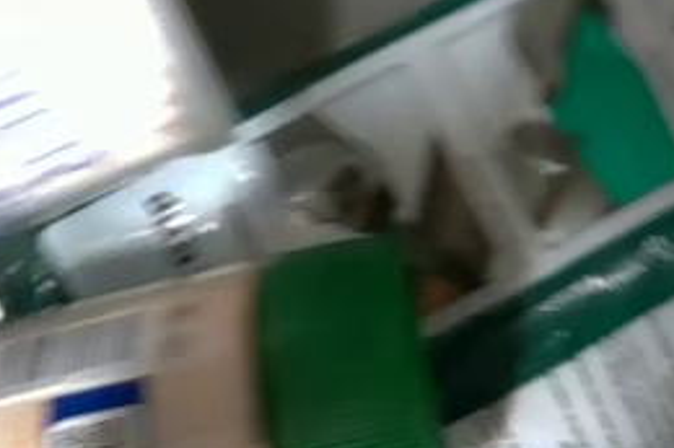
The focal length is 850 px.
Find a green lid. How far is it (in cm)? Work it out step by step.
Location: (353, 407)
Edges: (276, 447), (438, 411)
Apparent span = √((438 − 276)² + (447 − 411)²) = 166 px
Physical span ≈ 2.5 cm
Depth = focal length × physical span ÷ apparent span = 850 × 2.5 ÷ 166 = 12.8 cm
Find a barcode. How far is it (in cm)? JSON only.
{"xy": [89, 356], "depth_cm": 13.3}
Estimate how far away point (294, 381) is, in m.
0.127
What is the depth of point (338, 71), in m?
0.183
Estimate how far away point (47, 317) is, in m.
0.146
